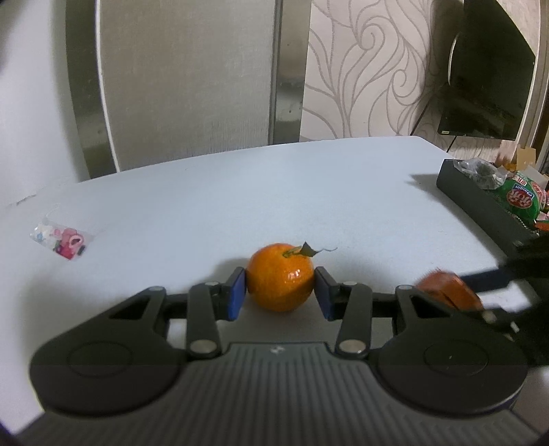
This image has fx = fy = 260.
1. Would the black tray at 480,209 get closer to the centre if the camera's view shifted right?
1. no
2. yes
2. yes
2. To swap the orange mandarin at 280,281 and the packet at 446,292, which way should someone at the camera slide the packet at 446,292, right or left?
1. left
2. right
1. left
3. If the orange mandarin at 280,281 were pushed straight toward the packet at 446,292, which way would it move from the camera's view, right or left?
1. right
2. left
1. right
